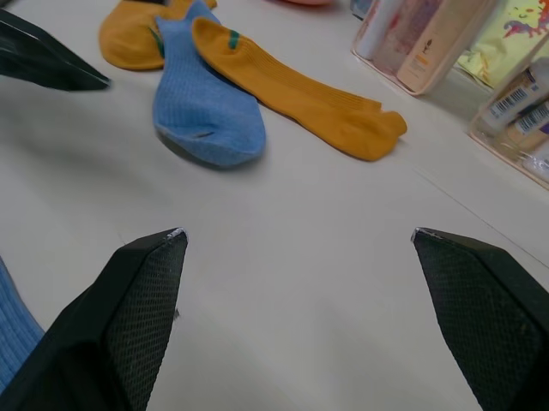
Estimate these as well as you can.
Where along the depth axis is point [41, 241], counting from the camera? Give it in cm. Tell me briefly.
It's roughly 15.3cm from the lens.
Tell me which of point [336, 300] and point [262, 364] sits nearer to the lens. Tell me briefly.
I'd say point [262, 364].
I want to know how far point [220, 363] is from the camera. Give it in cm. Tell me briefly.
I'd estimate 13.9cm.
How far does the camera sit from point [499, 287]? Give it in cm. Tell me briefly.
6.4cm.
